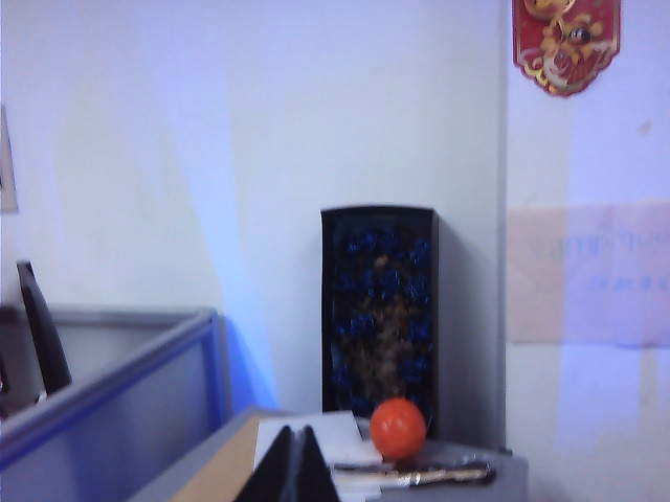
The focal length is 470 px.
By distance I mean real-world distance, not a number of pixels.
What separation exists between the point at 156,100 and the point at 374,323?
0.693 meters

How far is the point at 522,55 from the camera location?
703 mm

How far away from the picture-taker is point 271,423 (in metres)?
0.748

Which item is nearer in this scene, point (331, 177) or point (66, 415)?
point (66, 415)

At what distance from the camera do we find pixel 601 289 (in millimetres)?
714

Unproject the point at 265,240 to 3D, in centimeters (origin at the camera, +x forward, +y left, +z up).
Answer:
(105.4, 16.8, 2.1)

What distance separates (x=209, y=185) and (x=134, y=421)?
0.510 metres

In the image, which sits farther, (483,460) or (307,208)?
(307,208)

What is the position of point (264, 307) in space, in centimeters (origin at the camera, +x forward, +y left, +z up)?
(107.8, 17.4, -13.3)

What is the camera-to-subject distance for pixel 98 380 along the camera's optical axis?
2.395 feet

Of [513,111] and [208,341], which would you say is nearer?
[513,111]

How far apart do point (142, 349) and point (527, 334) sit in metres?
0.652

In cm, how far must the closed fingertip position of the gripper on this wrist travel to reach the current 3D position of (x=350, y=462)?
59.4

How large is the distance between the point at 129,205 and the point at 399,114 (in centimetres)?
66.8

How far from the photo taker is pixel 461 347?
97.1 cm

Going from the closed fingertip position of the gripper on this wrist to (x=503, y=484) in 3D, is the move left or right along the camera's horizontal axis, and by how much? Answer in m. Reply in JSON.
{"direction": "right", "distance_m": 0.207}

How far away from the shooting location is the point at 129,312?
113.1 centimetres

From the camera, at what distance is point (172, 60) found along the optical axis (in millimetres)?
1045

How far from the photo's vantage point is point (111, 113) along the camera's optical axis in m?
1.107

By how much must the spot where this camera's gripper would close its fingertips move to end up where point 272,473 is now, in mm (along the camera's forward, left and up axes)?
(-15, 3, -1)

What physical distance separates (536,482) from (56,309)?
1.136 metres

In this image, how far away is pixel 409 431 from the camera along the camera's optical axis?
2.030ft

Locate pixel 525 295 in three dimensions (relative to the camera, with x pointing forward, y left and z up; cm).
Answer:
(74.6, -28.8, -7.2)

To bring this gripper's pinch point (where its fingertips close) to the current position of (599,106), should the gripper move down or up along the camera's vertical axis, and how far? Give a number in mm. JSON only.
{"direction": "up", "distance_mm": 242}

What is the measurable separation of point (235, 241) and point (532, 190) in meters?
0.639
